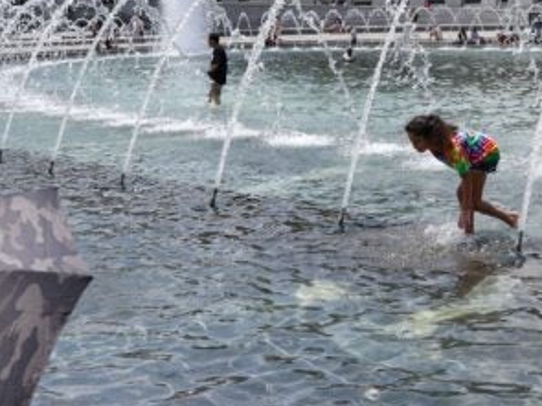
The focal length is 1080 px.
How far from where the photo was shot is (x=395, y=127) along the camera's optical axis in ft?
62.8

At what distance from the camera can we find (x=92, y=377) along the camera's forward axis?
6982 mm

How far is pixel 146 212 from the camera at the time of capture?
12263 mm

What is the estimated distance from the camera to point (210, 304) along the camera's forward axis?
846 centimetres

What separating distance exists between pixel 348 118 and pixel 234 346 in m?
14.0

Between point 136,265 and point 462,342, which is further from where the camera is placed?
point 136,265

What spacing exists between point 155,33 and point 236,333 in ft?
162

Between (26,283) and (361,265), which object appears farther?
(361,265)

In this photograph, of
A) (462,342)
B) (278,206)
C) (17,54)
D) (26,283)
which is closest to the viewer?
(26,283)

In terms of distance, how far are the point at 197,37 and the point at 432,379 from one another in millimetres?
49320

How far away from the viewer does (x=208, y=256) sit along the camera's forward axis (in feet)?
33.0

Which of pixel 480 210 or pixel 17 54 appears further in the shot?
pixel 17 54

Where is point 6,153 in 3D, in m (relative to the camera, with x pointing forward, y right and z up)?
(17.70, -4.22, 0.78)

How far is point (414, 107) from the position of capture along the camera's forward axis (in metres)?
22.6

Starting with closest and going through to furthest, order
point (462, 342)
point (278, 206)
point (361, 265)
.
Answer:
1. point (462, 342)
2. point (361, 265)
3. point (278, 206)

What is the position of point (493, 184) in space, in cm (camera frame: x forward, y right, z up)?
(1334, 278, 23)

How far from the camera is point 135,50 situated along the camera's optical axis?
47.7m

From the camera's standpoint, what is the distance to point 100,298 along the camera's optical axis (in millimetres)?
8740

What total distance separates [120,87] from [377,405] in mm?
24211

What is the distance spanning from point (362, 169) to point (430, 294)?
646cm

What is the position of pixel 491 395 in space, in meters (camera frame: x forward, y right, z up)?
(6.27, 1.31, -1.14)

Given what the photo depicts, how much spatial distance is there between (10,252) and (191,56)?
41.0 m

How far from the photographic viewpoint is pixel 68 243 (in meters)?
3.55
